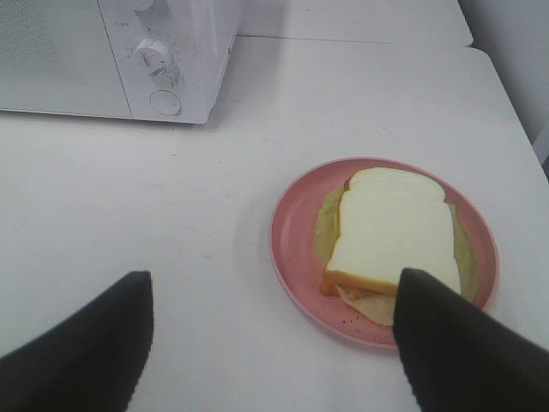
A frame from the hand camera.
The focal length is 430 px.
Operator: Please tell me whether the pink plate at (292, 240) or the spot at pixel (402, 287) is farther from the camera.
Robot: The pink plate at (292, 240).
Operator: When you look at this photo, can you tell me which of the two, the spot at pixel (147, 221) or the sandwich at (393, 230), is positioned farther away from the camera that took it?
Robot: The spot at pixel (147, 221).
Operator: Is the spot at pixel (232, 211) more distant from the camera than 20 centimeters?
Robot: Yep.
